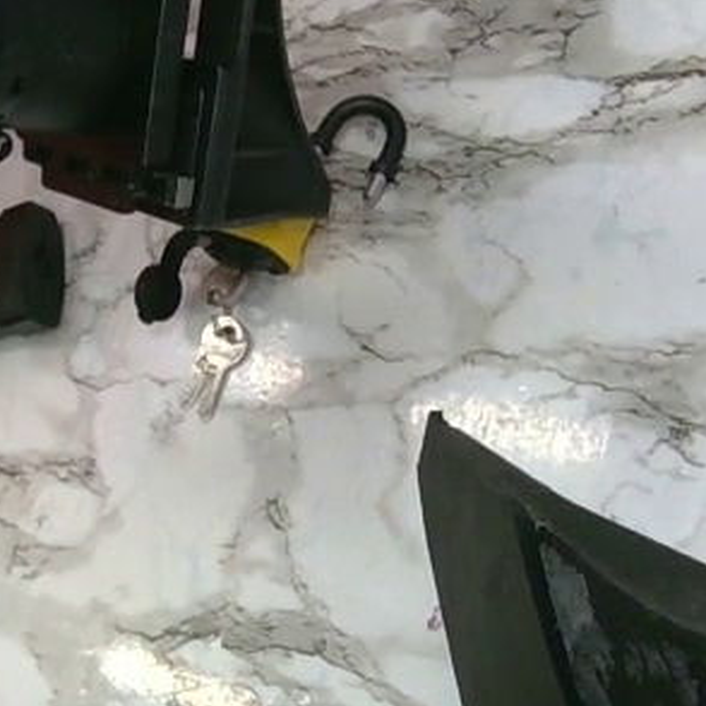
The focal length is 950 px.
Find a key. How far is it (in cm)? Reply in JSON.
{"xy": [224, 342], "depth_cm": 37.5}
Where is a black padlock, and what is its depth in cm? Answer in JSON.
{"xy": [6, 265], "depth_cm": 40.5}
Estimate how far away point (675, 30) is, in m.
0.320
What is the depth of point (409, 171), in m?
0.356
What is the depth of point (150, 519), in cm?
37.1
